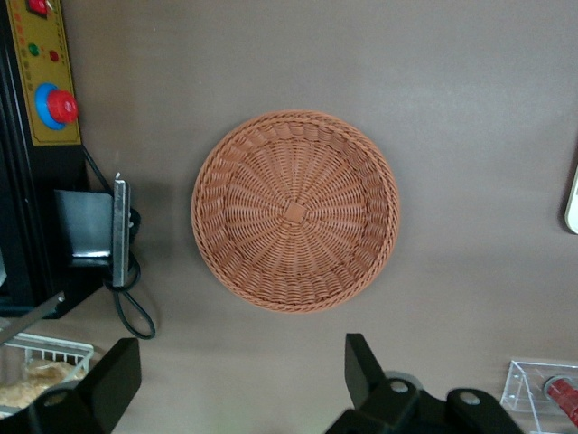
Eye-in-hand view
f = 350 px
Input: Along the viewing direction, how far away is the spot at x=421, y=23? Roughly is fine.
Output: 48 cm
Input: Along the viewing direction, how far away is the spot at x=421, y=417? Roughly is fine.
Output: 10 cm
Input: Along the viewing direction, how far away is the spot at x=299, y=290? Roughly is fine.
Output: 55 cm
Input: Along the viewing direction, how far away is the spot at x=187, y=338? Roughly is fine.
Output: 61 cm
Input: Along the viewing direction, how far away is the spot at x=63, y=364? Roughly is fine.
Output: 60 cm
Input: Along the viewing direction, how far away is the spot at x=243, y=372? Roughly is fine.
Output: 62 cm
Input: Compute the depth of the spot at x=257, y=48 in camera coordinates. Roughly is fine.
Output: 49 cm
